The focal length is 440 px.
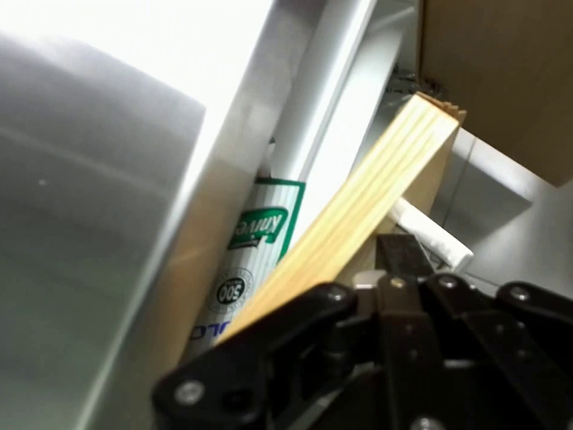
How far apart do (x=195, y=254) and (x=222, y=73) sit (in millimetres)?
53

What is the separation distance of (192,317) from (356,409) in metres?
0.079

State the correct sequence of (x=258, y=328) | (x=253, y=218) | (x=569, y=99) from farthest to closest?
(x=569, y=99) > (x=253, y=218) > (x=258, y=328)

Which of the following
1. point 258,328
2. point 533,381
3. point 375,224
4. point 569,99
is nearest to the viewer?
point 533,381

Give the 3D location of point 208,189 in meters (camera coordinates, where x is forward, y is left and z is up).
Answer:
(0.126, 0.022, 0.007)

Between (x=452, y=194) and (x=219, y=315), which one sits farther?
(x=452, y=194)

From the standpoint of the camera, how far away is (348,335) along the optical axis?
0.120 metres

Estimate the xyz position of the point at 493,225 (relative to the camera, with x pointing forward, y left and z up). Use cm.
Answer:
(88.1, -42.9, -2.2)

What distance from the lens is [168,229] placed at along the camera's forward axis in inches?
4.68

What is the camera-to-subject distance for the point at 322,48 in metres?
0.388

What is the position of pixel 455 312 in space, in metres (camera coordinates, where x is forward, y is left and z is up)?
(0.107, -0.042, -0.024)

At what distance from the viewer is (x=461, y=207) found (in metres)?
0.903

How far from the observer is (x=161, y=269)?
12.0 centimetres

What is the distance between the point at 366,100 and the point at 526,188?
50.8 centimetres

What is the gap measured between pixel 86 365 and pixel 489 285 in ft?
2.909

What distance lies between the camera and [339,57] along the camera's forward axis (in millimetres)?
398

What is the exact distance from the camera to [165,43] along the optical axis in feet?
0.381

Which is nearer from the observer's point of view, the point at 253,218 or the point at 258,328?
the point at 258,328

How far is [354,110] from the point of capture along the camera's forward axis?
1.860 ft

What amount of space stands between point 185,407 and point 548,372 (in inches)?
2.70

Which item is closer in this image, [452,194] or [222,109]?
[222,109]

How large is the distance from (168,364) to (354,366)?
0.061 m

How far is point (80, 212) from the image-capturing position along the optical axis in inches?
4.51
